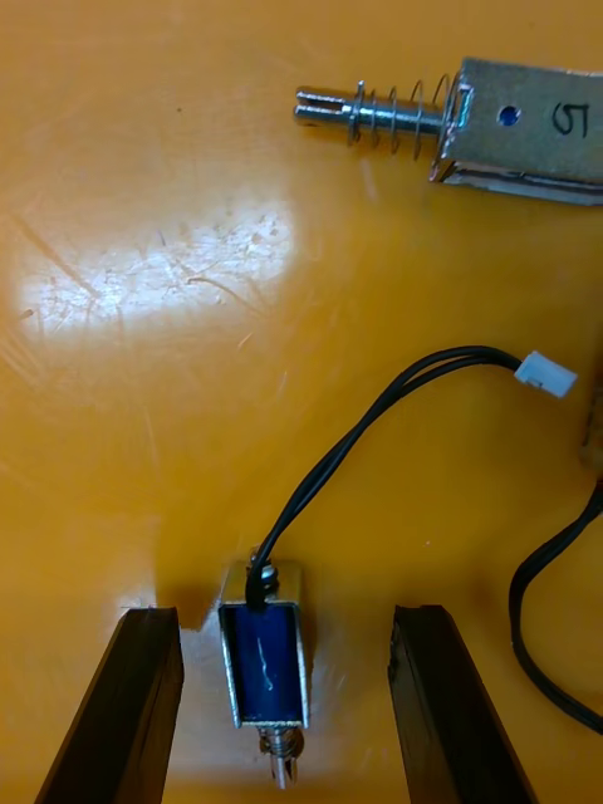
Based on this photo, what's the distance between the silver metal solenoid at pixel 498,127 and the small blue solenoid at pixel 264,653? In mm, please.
97 millimeters
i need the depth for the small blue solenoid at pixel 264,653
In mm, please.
94 millimeters
